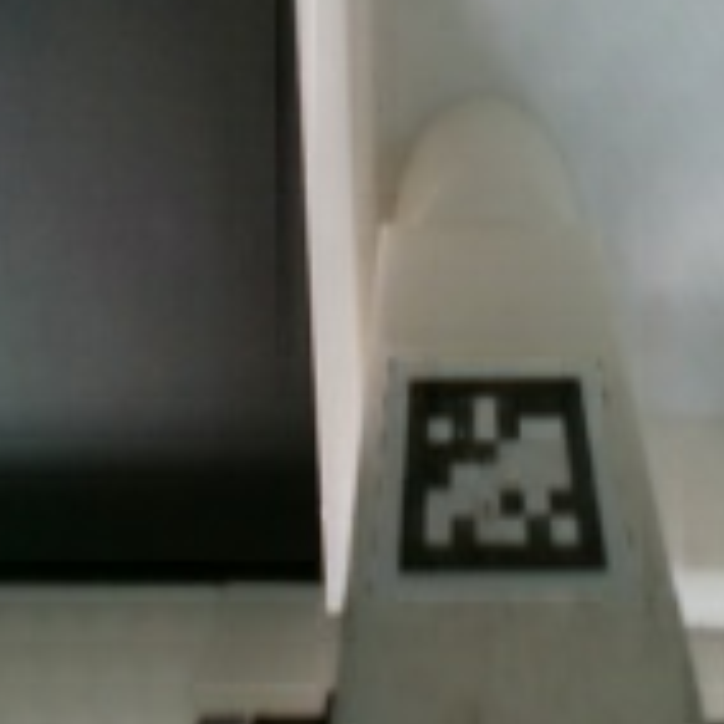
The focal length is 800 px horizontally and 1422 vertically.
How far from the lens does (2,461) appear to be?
17.6 cm

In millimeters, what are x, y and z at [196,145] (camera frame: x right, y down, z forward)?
(-30, -22, 150)

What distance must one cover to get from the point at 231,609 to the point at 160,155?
2.21 inches

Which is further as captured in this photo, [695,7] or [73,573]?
[73,573]

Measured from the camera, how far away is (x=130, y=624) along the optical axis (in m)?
0.175

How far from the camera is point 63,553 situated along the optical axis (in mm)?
181

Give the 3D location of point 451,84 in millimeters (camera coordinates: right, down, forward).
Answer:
(15, -27, 139)

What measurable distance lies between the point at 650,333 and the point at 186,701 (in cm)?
9.9

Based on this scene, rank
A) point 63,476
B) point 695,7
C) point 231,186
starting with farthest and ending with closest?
point 63,476 > point 231,186 > point 695,7

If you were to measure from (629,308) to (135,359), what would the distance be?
9.6 centimetres

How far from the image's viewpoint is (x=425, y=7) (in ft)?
0.446

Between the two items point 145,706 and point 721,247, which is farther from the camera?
point 145,706

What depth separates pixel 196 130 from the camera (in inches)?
5.87

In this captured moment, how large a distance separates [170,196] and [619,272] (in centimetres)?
8.3

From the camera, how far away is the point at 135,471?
172 mm

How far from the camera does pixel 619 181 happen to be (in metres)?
0.140

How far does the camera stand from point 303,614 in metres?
0.172

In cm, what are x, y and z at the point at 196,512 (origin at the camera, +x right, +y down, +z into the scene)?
(-3.4, 1.8, 17.4)

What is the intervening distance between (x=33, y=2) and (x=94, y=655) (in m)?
0.074

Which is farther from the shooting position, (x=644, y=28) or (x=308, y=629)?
(x=308, y=629)

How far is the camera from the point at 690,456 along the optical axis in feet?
0.480

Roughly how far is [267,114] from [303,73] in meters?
0.018

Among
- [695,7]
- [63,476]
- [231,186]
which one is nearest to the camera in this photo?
[695,7]
